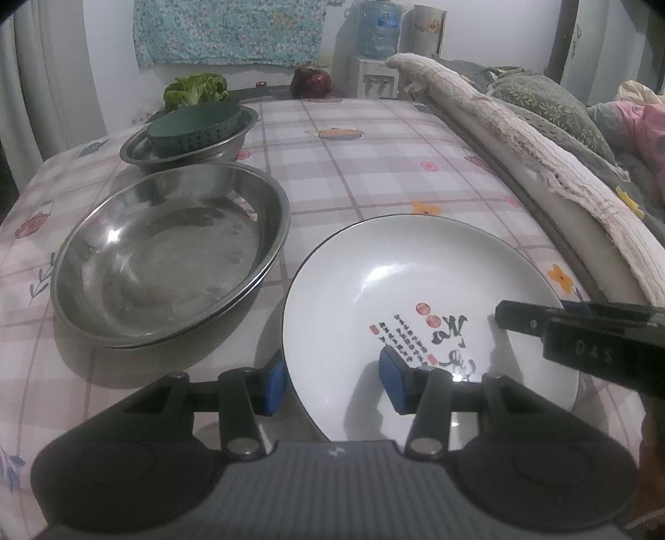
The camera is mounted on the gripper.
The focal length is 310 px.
depth from camera for the large empty steel basin at (166, 258)
Measure in mm. Number only.
221
Say the depth of the dark red cabbage at (312, 83). Measure in mm. Number only.
581
Which is farther out, the white plate at (416, 270) or the frayed towel at (520, 137)?
frayed towel
How far from the camera would you say the checked tablecloth at (374, 166) is in mm? Number only.
329
